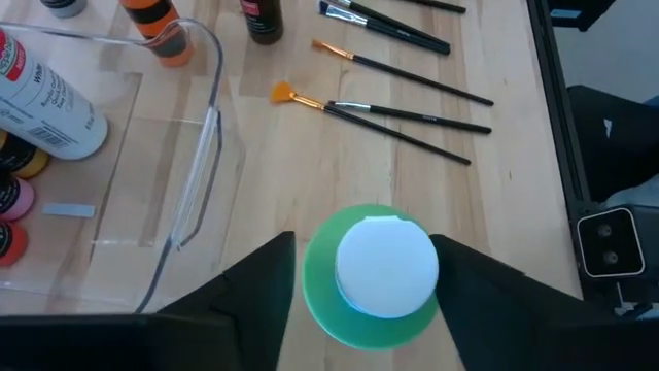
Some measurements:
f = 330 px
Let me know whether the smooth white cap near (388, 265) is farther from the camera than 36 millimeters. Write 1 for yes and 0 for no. 1
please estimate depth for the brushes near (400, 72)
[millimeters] 300 millimeters
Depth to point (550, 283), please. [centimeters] 25 centimeters
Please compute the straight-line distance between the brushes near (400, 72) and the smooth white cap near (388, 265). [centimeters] 25 centimeters
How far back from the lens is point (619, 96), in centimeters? 57 centimeters
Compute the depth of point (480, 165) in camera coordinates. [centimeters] 28 centimeters
